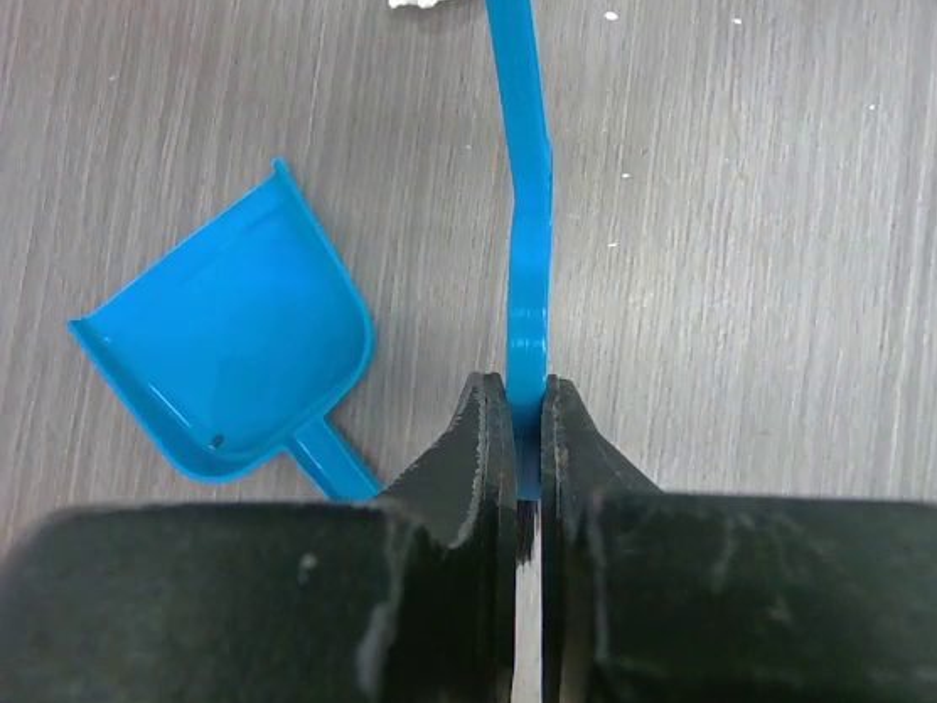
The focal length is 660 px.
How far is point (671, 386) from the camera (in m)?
0.32
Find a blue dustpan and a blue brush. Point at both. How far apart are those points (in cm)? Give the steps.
Blue dustpan: at (233, 344), depth: about 32.0 cm
Blue brush: at (530, 302), depth: about 13.0 cm
Offset in the image plane: about 14.8 cm
Depth offset = 32.0 - 13.0 = 19.0 cm
Distance = sqrt(offset in the image plane^2 + depth offset^2) = sqrt(14.8^2 + 19.0^2) = 24.1 cm
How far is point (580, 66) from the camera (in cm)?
32.5
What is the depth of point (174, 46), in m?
0.33
